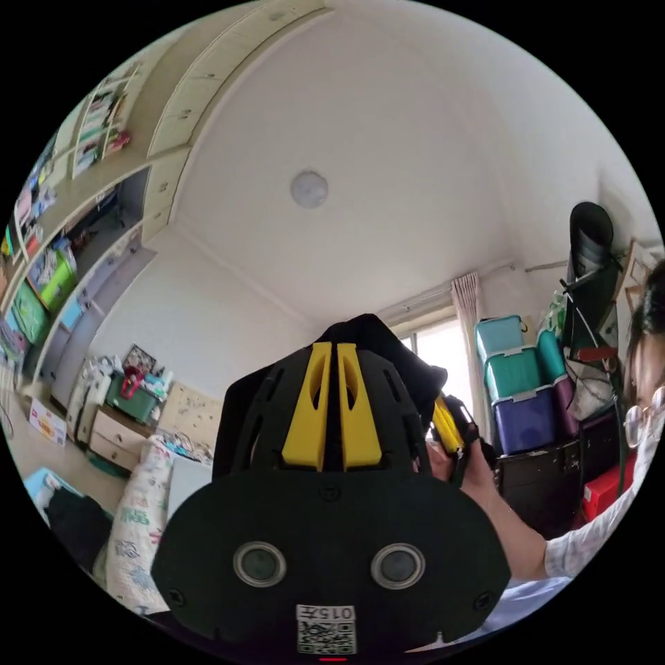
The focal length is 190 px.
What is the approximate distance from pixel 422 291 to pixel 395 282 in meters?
0.547

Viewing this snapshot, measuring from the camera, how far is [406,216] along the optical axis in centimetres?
216.3

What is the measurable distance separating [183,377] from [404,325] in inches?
148.05

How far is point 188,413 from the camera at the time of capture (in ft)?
6.598

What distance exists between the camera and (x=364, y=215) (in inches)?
87.74

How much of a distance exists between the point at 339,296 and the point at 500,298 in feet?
9.295

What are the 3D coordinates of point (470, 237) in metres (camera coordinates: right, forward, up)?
(1.944, 2.201, 1.490)

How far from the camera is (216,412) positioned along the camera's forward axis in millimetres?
2350

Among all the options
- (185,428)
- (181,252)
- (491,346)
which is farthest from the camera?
(181,252)

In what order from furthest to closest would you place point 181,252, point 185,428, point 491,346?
point 181,252 > point 185,428 > point 491,346

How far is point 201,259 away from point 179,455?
302.5 cm

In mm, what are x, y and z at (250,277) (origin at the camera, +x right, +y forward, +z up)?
(-1604, 3292, 1151)

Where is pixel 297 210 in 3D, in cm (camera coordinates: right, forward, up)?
(-52.6, 223.4, 171.5)

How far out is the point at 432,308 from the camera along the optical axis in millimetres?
3162

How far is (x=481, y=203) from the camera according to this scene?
1.730 metres

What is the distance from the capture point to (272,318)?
3.649 m

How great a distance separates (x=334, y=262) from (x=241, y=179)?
6.032 ft

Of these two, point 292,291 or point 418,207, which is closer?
point 418,207

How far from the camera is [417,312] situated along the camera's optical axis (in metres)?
3.365

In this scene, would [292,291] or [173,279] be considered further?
[292,291]

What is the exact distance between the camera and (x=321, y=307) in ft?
12.706

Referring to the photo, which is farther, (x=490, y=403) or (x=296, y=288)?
(x=296, y=288)

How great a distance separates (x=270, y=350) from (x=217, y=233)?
2233mm
